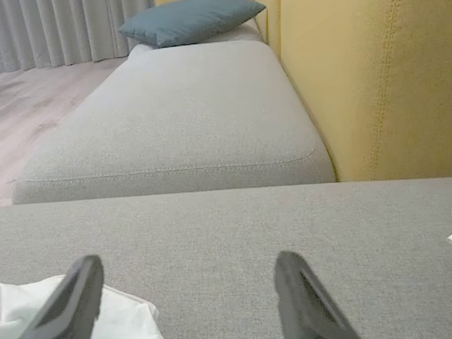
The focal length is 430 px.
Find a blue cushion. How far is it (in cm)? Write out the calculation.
Location: (176, 23)
Edges: (130, 38), (253, 1)
Size in the image = sqrt((253 - 130)^2 + (38 - 1)^2) = 128 px
True size ≈ 52.2 cm
Depth = focal length * true size / size in the image = 430 * 52.2 / 128 = 175.4 cm
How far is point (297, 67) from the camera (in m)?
1.090
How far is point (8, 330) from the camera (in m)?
0.224
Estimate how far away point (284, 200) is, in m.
0.478
